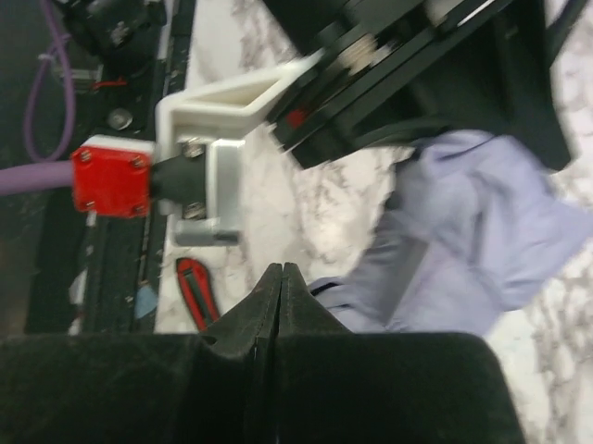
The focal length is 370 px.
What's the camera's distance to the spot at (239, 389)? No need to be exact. 51 mm
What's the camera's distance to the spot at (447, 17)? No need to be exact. 115 mm
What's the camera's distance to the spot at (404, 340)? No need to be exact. 34 mm
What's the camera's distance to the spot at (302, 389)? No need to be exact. 31 mm
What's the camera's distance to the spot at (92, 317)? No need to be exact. 436 mm
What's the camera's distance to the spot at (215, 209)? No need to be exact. 114 mm
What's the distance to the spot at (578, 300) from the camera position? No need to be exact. 474 mm
